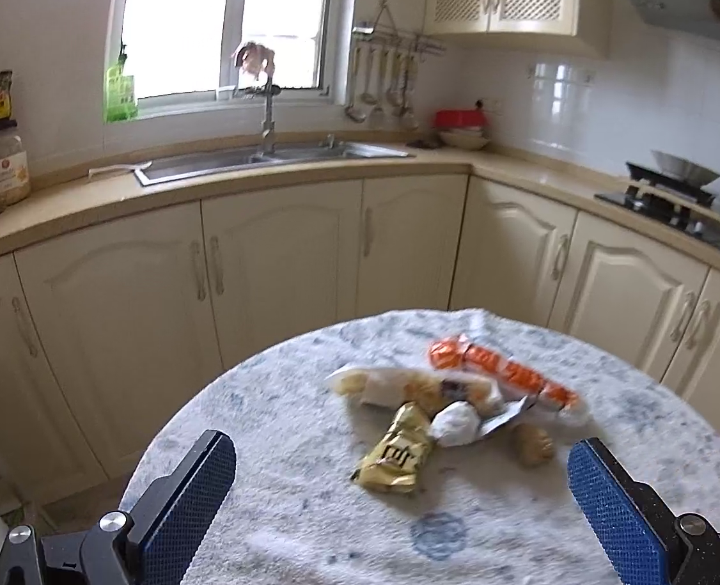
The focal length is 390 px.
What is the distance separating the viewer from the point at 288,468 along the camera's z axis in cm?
28.6

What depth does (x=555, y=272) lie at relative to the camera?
1124mm

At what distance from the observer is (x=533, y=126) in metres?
1.567

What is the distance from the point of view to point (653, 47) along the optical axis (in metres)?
1.023

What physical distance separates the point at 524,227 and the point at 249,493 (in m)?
1.144

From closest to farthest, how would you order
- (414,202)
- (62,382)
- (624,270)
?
(62,382), (624,270), (414,202)

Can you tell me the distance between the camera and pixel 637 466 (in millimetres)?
274

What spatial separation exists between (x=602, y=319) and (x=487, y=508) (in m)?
0.993

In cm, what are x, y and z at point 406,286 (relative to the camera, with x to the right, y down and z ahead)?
(15.1, -1.9, 133.0)

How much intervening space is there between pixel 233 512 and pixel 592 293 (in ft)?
3.651

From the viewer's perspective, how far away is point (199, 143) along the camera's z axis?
1.246 metres

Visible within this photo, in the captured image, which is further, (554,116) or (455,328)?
(554,116)

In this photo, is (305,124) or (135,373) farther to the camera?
(305,124)

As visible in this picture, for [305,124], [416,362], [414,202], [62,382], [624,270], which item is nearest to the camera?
[416,362]

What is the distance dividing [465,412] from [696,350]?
944mm

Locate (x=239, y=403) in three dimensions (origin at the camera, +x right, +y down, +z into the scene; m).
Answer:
(-0.111, 0.098, 0.351)

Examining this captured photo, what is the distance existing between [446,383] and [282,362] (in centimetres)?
17.1

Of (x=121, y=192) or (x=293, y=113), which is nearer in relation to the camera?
(x=121, y=192)

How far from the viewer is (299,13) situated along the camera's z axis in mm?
1375

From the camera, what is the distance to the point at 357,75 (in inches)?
59.03

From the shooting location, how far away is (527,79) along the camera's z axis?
1.514 m

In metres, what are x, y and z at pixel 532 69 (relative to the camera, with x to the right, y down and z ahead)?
(0.719, -1.002, 1.479)

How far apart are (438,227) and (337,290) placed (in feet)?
1.341
